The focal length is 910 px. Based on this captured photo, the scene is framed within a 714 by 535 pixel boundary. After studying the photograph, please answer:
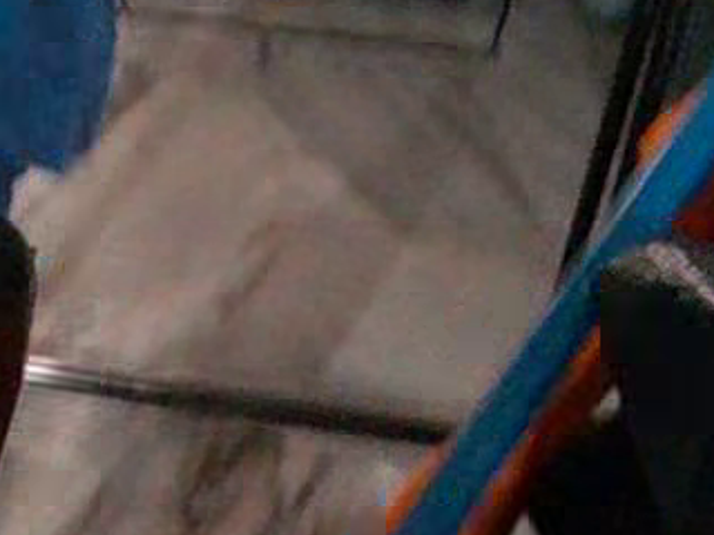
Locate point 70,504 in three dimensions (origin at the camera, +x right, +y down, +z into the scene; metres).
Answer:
(-0.274, 0.227, 0.848)

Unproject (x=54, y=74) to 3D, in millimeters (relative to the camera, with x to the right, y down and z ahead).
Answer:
(-124, -79, 359)

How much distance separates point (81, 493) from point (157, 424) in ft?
0.333

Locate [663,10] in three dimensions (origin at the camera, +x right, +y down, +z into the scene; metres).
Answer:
(0.219, -0.187, 0.685)

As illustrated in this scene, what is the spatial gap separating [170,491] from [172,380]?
0.123 meters

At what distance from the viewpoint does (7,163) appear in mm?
363

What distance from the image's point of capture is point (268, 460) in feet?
2.962

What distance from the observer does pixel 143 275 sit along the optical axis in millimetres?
1025

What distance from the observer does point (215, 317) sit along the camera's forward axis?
1.001m

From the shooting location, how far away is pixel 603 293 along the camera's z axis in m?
0.106

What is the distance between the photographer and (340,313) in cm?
102.4

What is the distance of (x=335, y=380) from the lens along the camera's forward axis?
0.969m

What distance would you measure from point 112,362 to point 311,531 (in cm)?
27.4

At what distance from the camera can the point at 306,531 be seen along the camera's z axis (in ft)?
2.836

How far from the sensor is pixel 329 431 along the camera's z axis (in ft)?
3.057
